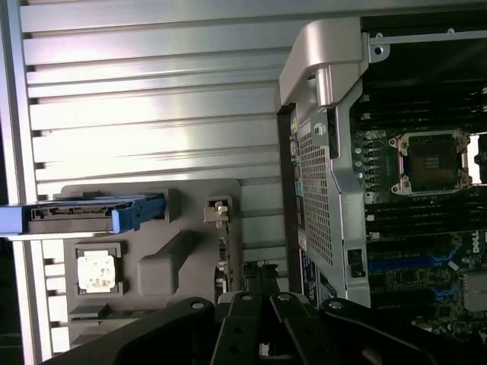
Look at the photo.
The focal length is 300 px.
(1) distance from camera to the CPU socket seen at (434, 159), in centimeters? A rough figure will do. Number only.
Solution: 35
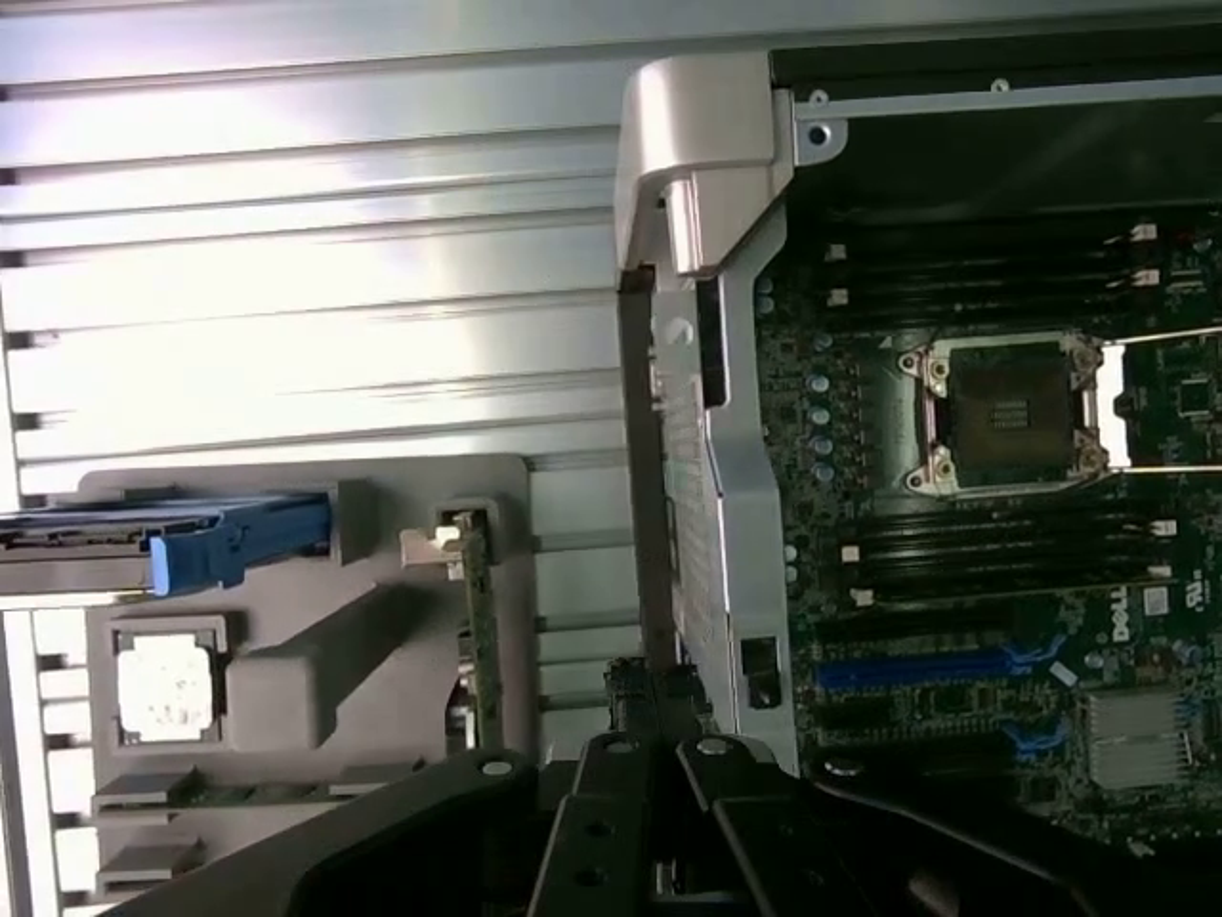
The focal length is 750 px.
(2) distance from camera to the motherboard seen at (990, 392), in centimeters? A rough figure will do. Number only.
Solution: 35
